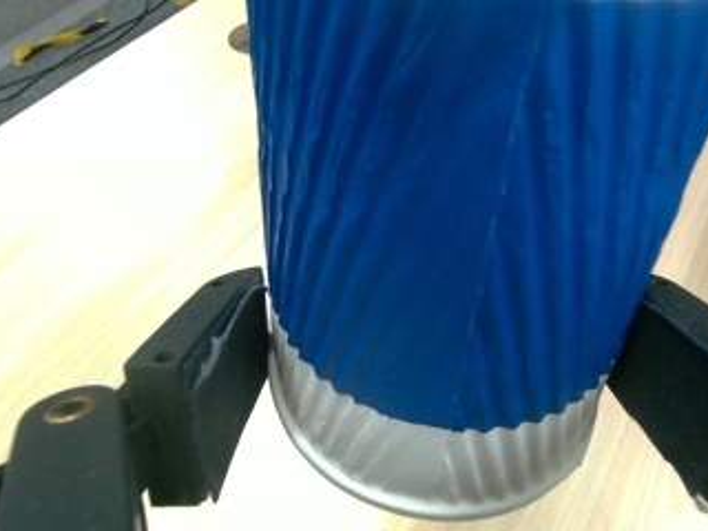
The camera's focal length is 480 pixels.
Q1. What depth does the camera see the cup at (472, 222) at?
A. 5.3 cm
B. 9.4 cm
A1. A

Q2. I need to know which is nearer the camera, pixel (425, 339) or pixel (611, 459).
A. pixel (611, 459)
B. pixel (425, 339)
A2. B

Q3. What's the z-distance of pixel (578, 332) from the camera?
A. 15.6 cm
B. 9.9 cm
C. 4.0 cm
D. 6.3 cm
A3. D

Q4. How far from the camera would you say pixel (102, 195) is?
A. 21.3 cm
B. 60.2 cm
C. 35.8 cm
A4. C

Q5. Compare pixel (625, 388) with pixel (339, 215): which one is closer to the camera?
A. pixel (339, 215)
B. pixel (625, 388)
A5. A

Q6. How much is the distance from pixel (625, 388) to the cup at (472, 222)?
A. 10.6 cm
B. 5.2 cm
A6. B

